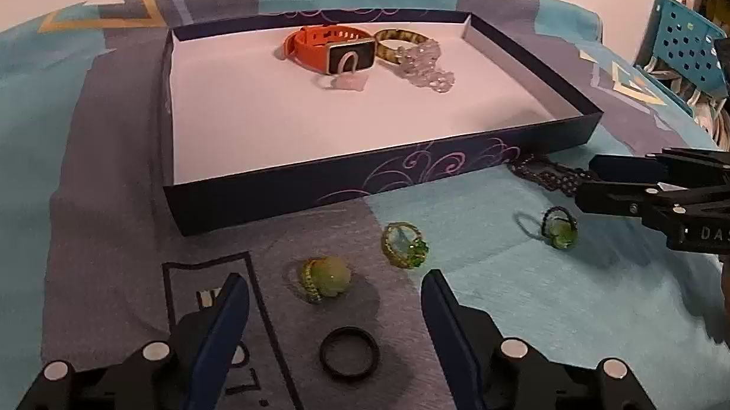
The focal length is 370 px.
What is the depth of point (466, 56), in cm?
32.1
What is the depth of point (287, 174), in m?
0.153
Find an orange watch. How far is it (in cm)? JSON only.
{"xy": [332, 50], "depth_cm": 24.9}
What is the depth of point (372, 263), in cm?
15.9
